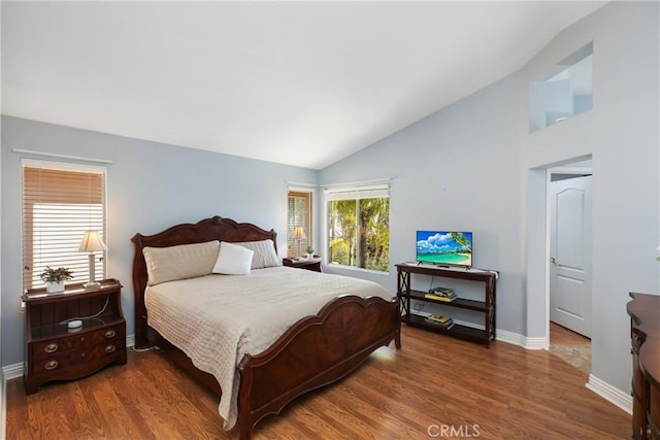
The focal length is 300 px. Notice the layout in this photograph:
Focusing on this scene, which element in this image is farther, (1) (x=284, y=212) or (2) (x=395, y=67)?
(1) (x=284, y=212)

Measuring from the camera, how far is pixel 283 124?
3.61 metres

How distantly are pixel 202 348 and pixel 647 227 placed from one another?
3225 mm

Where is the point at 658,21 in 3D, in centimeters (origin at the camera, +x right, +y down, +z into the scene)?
(222, -135, 203)

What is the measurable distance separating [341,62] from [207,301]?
7.62ft

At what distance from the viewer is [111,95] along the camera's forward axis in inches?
101

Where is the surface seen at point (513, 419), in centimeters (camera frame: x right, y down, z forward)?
(127, 138, 208)

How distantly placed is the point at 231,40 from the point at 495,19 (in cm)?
210

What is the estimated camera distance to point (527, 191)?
127 inches

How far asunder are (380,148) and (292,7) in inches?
110

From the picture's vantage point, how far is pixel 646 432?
1298 mm

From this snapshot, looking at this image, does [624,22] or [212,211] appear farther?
[212,211]

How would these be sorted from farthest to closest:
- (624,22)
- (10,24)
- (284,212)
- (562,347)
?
(284,212), (562,347), (624,22), (10,24)

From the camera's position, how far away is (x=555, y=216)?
395 cm

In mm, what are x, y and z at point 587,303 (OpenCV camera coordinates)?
(2977, 966, 3475)

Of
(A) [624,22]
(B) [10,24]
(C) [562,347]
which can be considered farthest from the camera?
(C) [562,347]

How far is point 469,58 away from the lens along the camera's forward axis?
9.54ft

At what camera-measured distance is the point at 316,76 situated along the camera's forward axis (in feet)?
9.15

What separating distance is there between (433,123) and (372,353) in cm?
299

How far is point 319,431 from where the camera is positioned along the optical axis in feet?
6.43

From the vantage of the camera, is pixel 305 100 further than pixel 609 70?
Yes

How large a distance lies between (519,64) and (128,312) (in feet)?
16.3

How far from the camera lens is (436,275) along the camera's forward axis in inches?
143
